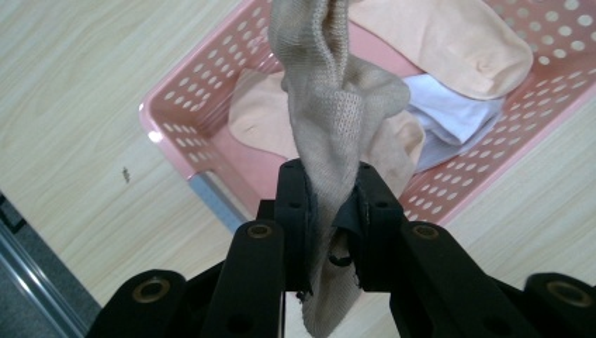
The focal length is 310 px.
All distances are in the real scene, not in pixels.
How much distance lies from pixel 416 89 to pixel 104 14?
1.016ft

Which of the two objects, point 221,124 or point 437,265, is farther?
point 221,124

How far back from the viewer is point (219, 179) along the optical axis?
24.3 centimetres

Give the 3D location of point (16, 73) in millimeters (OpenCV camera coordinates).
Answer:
(-283, -96, 305)

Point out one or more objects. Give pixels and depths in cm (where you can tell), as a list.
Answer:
- tan mesh sock (331, 106)
- pink basket (175, 133): 23.2 cm

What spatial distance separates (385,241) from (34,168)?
37.1 cm

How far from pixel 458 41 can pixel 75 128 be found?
0.383 m

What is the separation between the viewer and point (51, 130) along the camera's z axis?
30.6 cm

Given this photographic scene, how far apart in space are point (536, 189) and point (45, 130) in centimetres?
48.9

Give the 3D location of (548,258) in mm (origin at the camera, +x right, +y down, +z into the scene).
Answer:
(244, 87, 294)

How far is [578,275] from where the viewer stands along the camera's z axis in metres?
0.294

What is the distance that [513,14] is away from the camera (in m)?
0.258

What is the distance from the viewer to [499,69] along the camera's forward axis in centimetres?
27.8

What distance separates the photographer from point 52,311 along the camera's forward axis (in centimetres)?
98.5

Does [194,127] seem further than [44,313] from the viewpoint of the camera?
No

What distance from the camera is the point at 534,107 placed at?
0.241m

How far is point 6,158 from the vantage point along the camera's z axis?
30.9 cm

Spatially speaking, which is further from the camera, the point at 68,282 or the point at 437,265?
the point at 68,282
